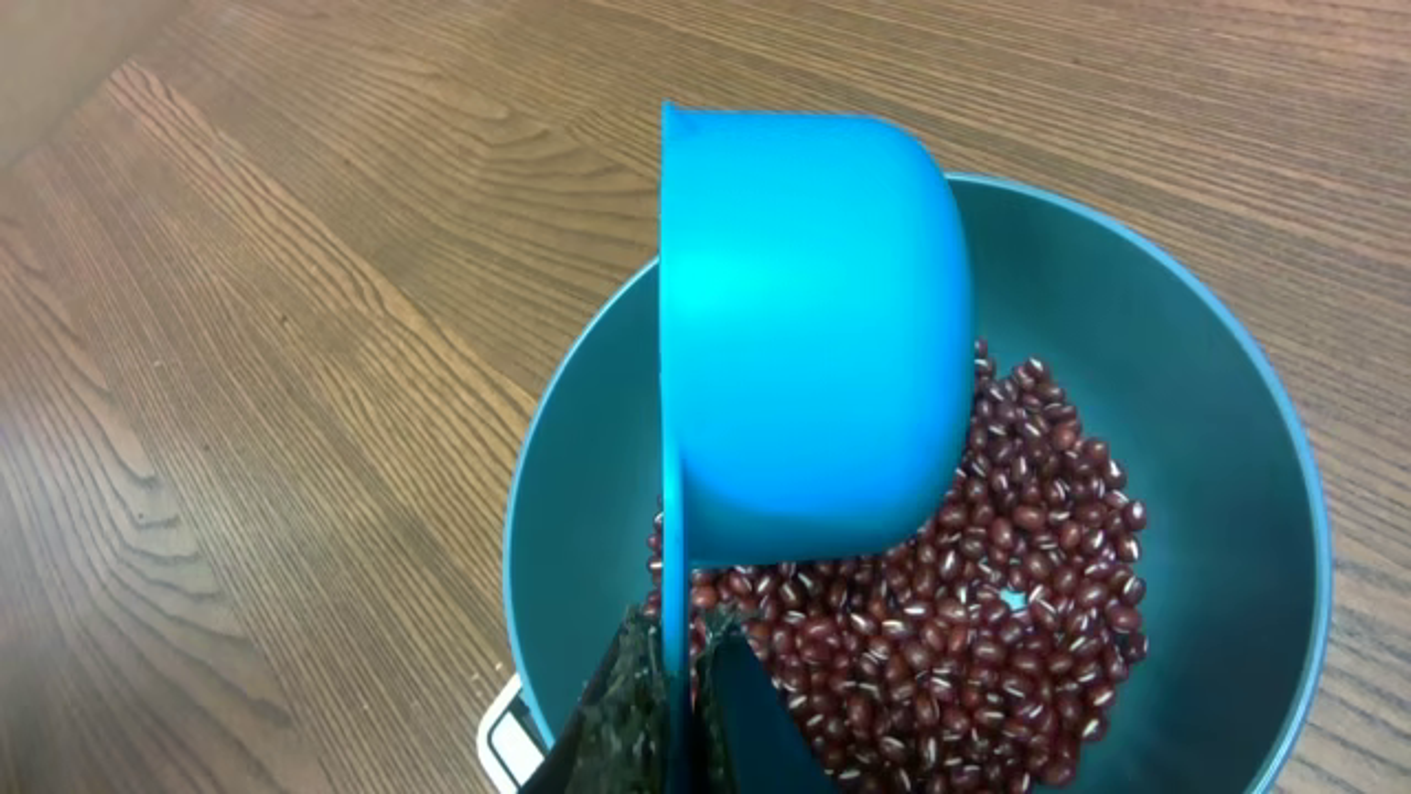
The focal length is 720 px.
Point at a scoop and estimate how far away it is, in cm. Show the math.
Pixel: (816, 272)
Opposite edges: (662, 409), (966, 409)
Size in pixels = 966 - 662 = 304 px
Physical size ≈ 4.6 cm
Depth = focal length × physical size / size in pixels = 720 × 4.6 / 304 = 10.9 cm
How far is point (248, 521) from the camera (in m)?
0.352
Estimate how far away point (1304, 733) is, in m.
0.189
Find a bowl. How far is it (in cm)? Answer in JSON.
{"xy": [1090, 301], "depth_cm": 17.2}
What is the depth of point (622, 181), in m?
0.364
